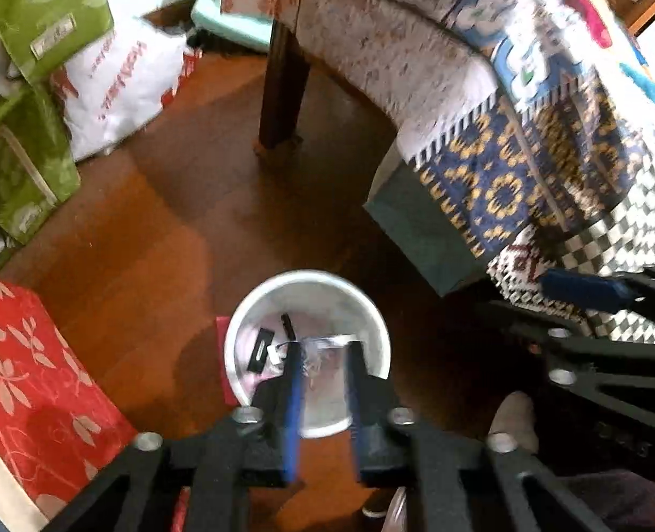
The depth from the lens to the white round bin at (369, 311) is 37.0 cm.
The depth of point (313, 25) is 28.7 cm.
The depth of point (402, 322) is 58.2 cm.
